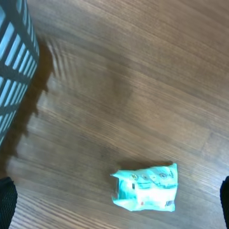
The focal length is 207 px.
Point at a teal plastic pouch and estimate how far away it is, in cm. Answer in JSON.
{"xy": [145, 187], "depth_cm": 31.2}
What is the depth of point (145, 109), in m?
0.349
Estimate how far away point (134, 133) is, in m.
0.348
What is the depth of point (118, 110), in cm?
34.1
